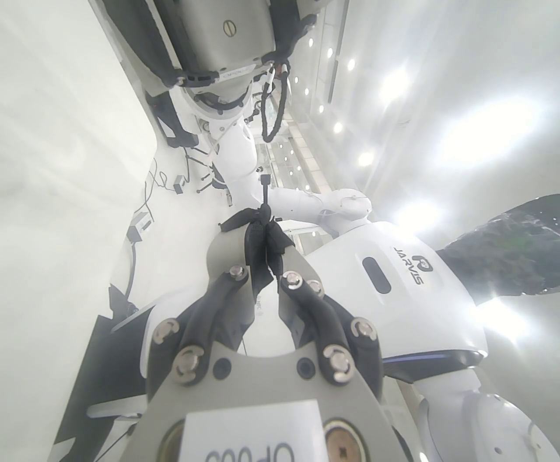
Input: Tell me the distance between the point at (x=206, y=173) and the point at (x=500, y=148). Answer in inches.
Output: Roughly 175.7 in in a straight line.
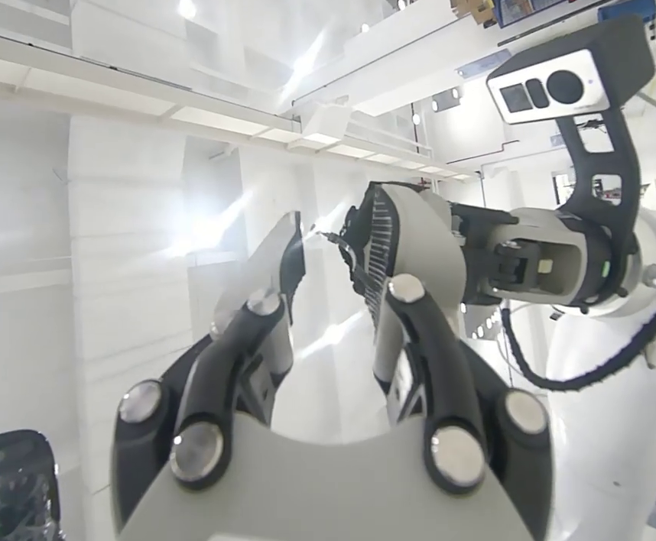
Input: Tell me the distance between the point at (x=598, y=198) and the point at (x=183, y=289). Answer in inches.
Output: Roughly 214.5 in in a straight line.
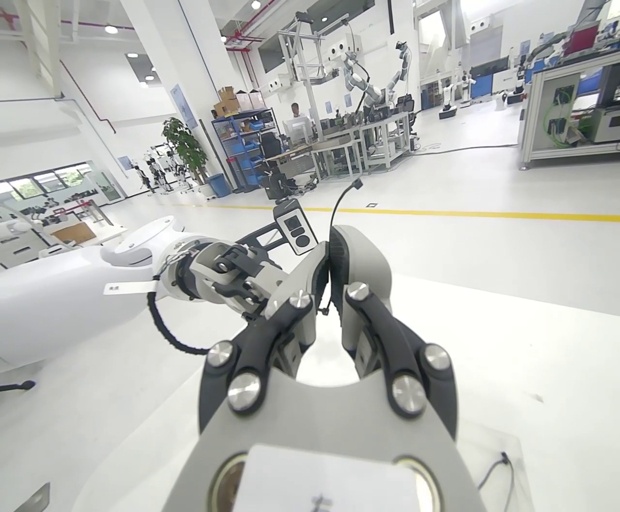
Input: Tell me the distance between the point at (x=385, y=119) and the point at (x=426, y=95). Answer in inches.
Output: Roughly 121.8 in in a straight line.
